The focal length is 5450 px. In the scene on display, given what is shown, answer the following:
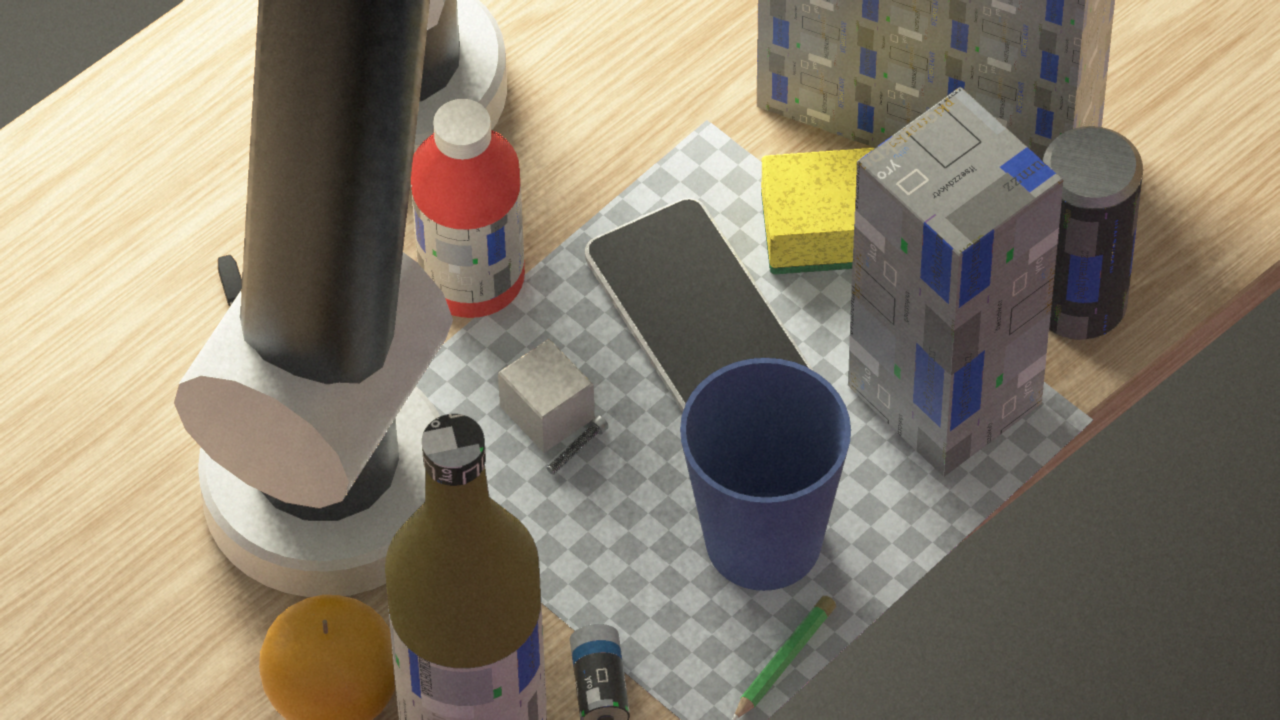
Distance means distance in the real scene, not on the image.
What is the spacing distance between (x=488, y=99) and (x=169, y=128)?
18.3cm

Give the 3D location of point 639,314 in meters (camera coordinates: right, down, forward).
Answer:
(0.000, -0.025, 2.972)

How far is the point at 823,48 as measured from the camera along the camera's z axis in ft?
9.79

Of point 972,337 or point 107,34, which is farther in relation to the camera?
point 107,34

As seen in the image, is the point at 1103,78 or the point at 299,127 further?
the point at 1103,78

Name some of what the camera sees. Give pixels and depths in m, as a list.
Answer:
- cup (764,467): 2.897 m
- can (1094,230): 2.877 m

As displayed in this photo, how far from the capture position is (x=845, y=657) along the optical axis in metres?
3.67

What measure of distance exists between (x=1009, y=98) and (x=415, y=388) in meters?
0.36

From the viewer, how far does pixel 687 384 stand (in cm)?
294.7

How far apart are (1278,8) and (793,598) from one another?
18.83 inches

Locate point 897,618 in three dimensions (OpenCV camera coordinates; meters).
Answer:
(0.174, 0.175, 3.686)

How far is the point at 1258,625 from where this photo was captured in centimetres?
368.0

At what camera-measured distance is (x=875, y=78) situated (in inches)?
117.60

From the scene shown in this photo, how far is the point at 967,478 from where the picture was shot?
2.92m

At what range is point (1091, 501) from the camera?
373.5 centimetres

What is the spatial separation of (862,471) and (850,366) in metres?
0.06

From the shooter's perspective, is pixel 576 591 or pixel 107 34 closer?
pixel 576 591

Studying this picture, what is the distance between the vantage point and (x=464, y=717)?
2730mm
